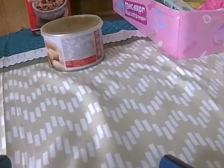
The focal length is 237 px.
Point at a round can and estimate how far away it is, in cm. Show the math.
Position in the image: (72, 46)
Edges: (45, 46), (102, 39)
Span in the image = sqrt((102 - 45)^2 + (46 - 39)^2) = 57 px
Physical span ≈ 7.7 cm
Depth = focal length * physical span / span in the image = 237 * 7.7 / 57 = 32.0 cm
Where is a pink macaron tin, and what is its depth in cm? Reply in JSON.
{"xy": [187, 36], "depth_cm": 29.2}
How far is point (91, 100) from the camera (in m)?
0.25
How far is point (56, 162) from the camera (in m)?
0.19
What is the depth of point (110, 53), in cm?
34.5
